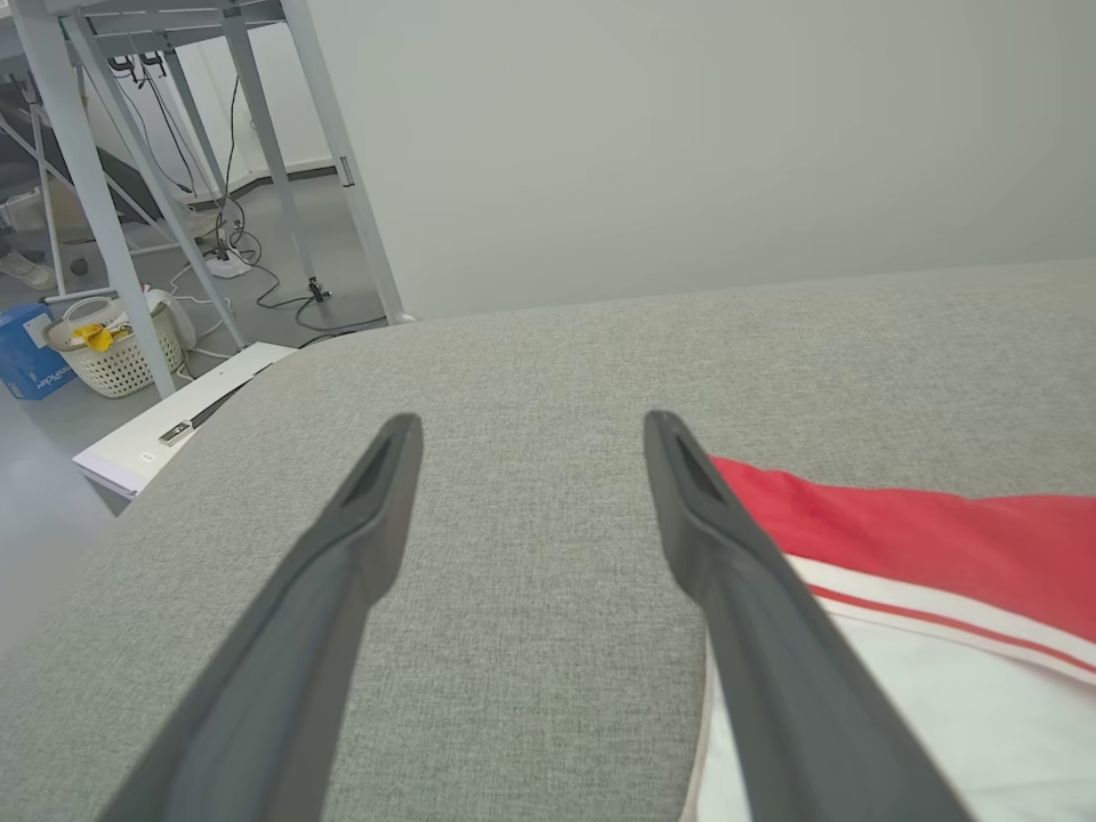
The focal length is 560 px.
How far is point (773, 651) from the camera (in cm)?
6.5
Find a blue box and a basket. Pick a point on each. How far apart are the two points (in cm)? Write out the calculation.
Blue box: at (32, 369), depth ~ 130.7 cm
Basket: at (113, 369), depth ~ 120.9 cm
Difference in the image plane ~ 27.6 cm
Depth difference = 130.7 - 120.9 = 9.8 cm
Straight-line distance = sqrt(difference in the image plane**2 + depth difference**2) = sqrt(27.6**2 + 9.8**2) = 29.3 cm
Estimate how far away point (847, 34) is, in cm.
45.5
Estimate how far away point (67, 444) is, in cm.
120.3
